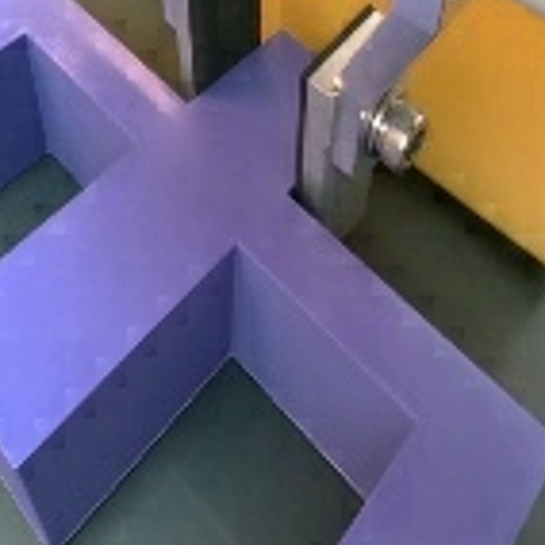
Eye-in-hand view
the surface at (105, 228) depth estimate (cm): 11.8
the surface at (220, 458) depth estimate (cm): 13.0
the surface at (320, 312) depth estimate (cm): 11.2
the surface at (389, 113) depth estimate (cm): 11.8
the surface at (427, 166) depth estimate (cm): 17.0
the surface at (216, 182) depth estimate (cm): 12.6
